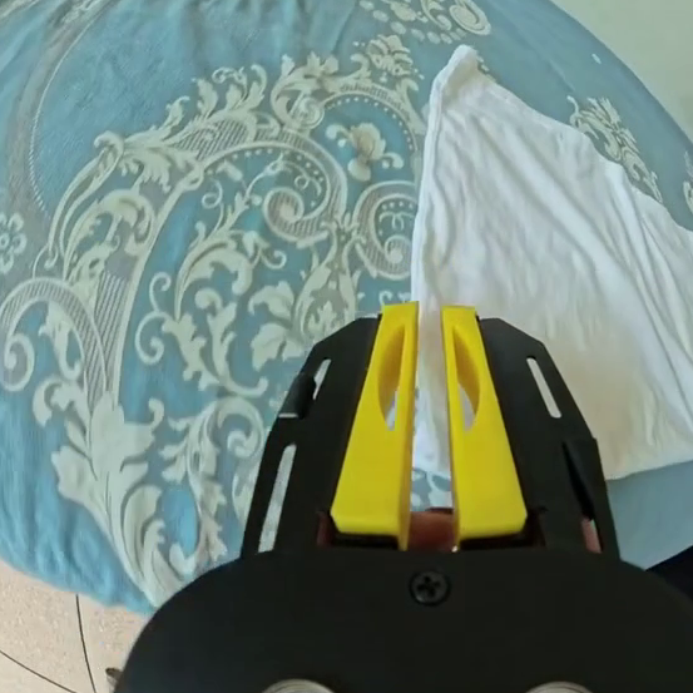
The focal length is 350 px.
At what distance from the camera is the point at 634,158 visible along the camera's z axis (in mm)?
511

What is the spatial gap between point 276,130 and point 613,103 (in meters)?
0.79

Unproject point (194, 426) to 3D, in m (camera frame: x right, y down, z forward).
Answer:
(-0.111, 0.057, 0.244)

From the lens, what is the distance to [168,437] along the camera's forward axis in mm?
238

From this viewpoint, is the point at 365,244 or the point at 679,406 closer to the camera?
the point at 365,244

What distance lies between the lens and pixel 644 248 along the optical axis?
1.422 ft

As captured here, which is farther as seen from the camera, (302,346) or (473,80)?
(473,80)

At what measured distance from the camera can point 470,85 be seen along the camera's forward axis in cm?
37.8

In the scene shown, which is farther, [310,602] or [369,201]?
[369,201]

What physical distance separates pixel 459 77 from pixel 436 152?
157 mm

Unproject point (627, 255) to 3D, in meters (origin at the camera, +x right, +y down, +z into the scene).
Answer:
(0.421, -0.138, 0.408)

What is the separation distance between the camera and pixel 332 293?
29.1 cm

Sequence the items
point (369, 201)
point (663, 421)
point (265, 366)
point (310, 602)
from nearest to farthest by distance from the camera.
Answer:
point (310, 602)
point (265, 366)
point (369, 201)
point (663, 421)

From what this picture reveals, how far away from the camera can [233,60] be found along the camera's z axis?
0.30 metres

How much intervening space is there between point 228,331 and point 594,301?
415 millimetres

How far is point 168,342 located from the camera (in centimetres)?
24.9

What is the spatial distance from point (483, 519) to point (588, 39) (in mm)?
1145

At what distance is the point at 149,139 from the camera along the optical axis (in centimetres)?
26.5

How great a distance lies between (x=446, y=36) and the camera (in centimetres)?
39.8

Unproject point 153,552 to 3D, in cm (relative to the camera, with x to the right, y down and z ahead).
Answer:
(-14.6, 14.6, 21.5)

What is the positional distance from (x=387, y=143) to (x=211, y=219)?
0.20 meters

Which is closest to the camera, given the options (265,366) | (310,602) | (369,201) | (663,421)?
(310,602)

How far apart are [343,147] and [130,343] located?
10.15 inches
